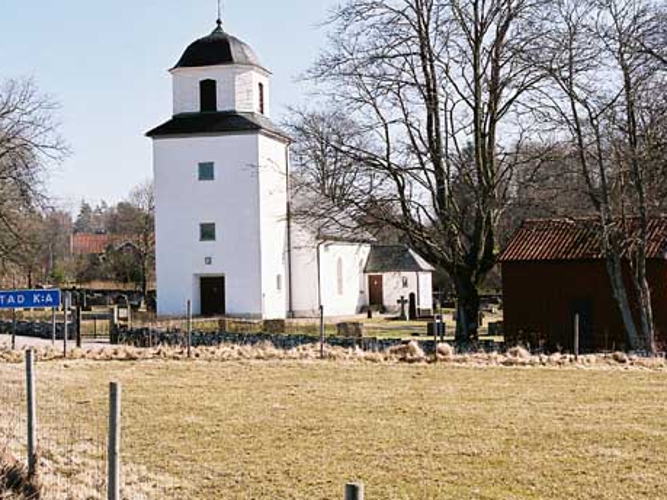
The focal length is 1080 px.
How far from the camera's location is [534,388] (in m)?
19.3

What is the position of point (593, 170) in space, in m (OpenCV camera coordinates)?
(7.88, -2.40, 32.37)

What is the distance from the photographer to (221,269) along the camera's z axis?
154ft

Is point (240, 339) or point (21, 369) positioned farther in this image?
point (240, 339)

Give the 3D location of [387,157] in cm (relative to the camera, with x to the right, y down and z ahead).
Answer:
(170, -291, 3394)

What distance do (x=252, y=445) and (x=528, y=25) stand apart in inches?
895

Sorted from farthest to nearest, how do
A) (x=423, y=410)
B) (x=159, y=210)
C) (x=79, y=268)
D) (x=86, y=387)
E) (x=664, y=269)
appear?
(x=79, y=268) > (x=159, y=210) > (x=664, y=269) > (x=86, y=387) > (x=423, y=410)

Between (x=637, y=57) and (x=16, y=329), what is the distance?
24.2m

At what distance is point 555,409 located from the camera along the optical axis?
645 inches

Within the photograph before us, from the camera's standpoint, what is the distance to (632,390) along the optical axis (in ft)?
62.5

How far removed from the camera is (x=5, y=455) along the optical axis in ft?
33.0

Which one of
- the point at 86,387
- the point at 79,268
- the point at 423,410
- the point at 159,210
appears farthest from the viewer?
the point at 79,268

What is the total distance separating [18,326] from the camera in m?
40.4

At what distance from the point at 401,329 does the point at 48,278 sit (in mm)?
35653

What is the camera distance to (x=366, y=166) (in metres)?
33.8

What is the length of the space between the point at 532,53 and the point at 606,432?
20.1m

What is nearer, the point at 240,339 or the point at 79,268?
the point at 240,339

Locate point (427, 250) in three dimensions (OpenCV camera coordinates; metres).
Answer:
(3.11, 0.02, 35.35)

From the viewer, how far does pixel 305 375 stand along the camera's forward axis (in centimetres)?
2180

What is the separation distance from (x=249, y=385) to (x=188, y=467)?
820cm

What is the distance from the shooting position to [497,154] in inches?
1357

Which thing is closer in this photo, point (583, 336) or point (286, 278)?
point (583, 336)

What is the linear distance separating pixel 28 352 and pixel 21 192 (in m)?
42.1
